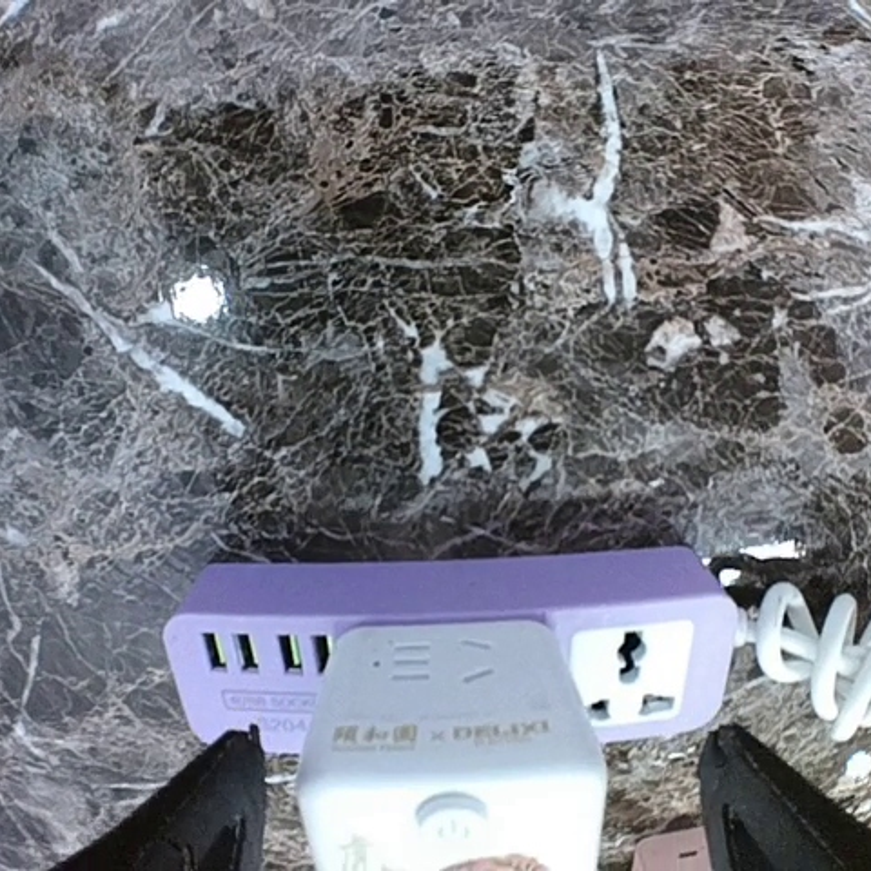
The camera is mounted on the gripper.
1. Suppose the image were accidentally flipped horizontally. Would the white adapter block located at column 450, row 744 then show up to the left or right of the purple power strip? Answer in JSON.
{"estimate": "left"}
2. Viewed from the camera, which direction does the purple power strip move if it trades places with the white adapter block located at column 450, row 744: right or left? Answer in JSON.
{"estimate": "right"}
3. If the purple power strip and the white adapter block located at column 450, row 744 were slid sideways until both sat on one line of sight from the camera, which would be hidden behind the other, the white adapter block located at column 450, row 744 or the purple power strip? Answer in JSON.
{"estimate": "the purple power strip"}
